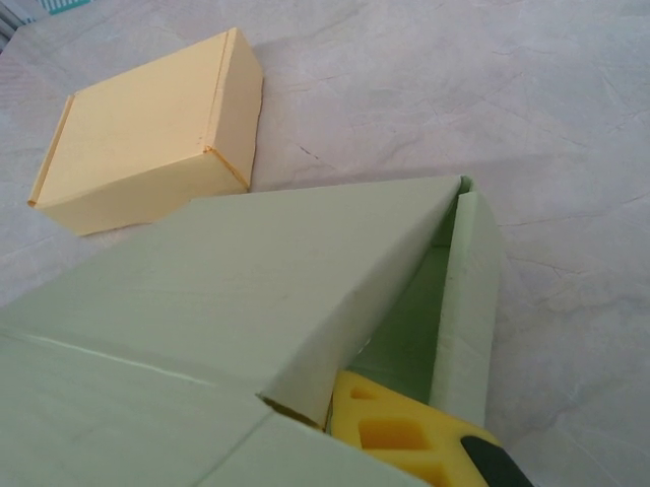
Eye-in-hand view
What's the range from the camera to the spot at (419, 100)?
22.7 cm.
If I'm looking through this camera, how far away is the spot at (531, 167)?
18.5 cm.
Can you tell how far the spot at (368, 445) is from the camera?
6.5 cm.
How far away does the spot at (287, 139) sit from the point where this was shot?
25.5 cm.
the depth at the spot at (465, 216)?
12.0 cm.
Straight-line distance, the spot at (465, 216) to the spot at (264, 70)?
22.9 cm.
